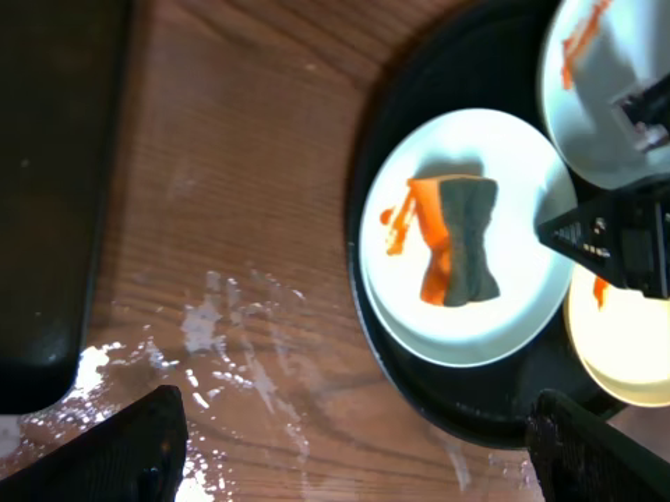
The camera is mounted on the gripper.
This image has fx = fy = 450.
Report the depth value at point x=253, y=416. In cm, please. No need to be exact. About 31 cm.
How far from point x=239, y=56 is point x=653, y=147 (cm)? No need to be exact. About 26 cm.
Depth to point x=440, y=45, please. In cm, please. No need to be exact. About 30 cm.
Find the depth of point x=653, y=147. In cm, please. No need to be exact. About 27 cm.
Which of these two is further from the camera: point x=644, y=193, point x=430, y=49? Point x=430, y=49.
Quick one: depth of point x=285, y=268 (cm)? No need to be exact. About 31 cm.
